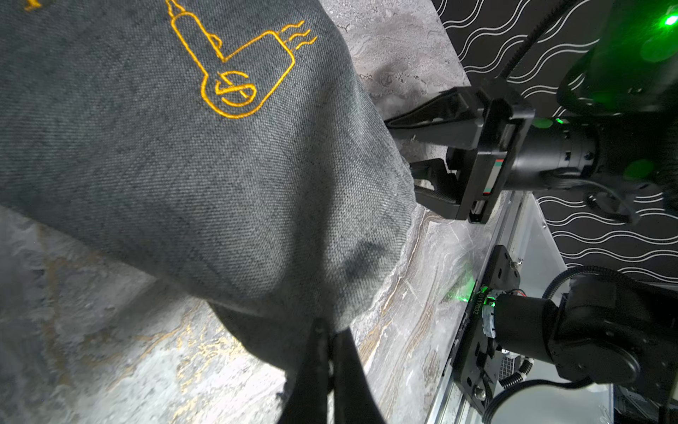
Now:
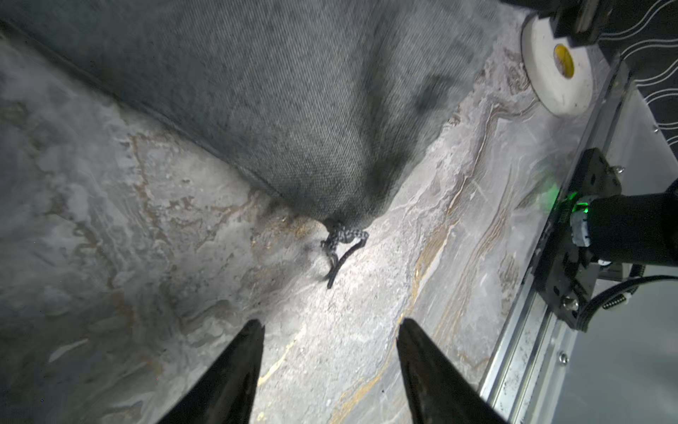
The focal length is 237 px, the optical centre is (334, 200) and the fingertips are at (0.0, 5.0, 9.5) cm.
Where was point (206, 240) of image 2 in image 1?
[123, 376]
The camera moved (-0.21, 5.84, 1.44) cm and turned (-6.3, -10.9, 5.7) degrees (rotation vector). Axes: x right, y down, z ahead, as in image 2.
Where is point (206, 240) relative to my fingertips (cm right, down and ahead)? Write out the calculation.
Same point in image 1: (123, 376)
Lens distortion: small
Corrected for the turn = (123, 376) rotated by (6.3, 10.9, -5.7) degrees = (217, 335)
Shift in y = 335 - 240 = 95 px
Pixels from centre = 335 - 200 = 135 px
Depth = (focal length * move down - pixels from centre * move ahead) / shift = (237 * 5.84 - 135 * 1.44) / 95 = (1384.08 - 194.4) / 95 = 1189.68 / 95 = 12.5 cm
Right of the camera: about -6.7 cm
Down from the camera: about 1.9 cm
From the fingertips = (right, down, depth) - fingertips = (-6.7, 1.9, 12.5) - (0.0, 5.0, 9.5) = (-6.7, -3.1, 3.0) cm
Would closing now pinch that exact spot? no
